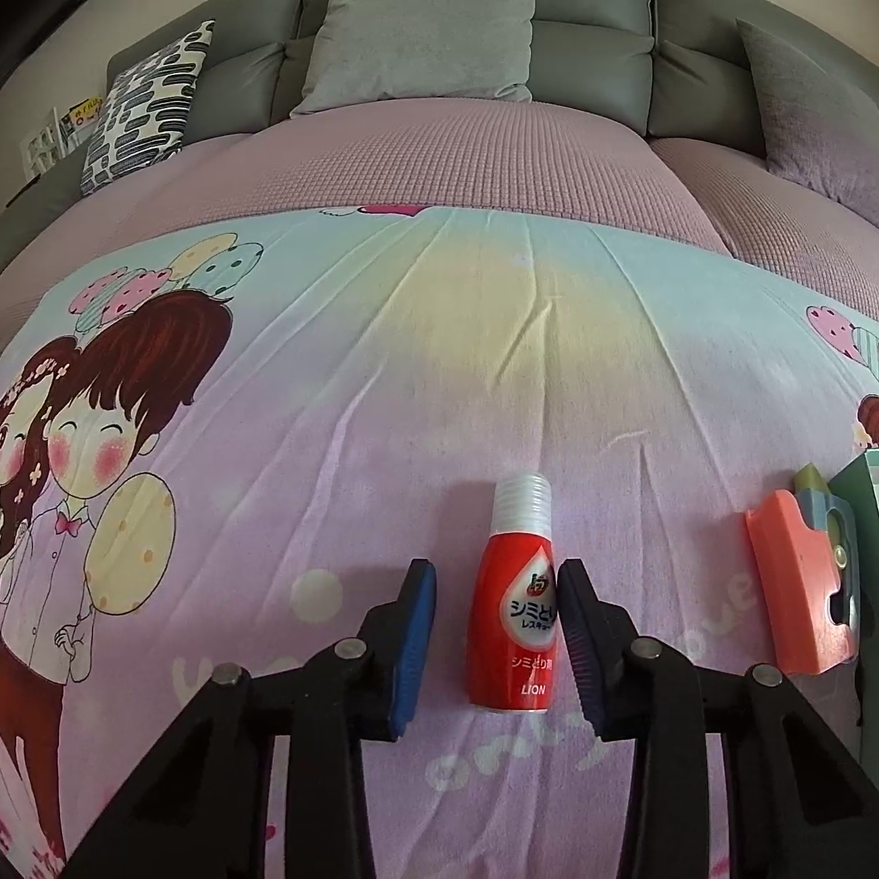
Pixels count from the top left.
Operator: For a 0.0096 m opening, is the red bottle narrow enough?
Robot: No
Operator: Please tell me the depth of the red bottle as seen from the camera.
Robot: The depth is 0.101 m.
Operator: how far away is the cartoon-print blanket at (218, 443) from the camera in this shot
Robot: It's roughly 0.145 m from the lens.
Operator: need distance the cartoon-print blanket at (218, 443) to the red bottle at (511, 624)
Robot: I get 0.136 m.
